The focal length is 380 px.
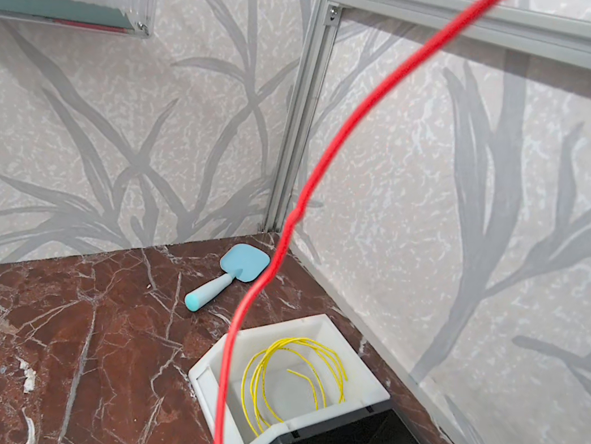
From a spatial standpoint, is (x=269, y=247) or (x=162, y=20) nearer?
(x=162, y=20)

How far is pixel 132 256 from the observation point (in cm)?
60.7

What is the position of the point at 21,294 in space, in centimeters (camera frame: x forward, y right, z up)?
(46.8, -39.1, -9.5)

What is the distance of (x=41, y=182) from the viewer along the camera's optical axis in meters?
0.55

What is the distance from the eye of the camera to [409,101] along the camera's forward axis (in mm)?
590

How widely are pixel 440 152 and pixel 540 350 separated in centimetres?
24.1

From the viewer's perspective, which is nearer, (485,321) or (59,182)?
(485,321)

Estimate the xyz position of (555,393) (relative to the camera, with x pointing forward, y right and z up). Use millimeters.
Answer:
(463, 264, -172)

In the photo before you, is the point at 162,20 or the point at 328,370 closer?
the point at 328,370

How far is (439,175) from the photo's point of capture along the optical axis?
0.56 m

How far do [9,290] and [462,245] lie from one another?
0.62 meters

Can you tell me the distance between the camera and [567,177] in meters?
0.46

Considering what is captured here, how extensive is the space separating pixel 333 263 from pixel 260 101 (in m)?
0.30

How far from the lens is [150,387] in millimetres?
421

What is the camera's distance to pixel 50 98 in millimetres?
511

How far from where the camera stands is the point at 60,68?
503 millimetres

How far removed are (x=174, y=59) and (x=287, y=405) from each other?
1.623ft

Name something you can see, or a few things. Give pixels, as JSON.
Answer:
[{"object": "yellow cable", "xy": [296, 341]}]
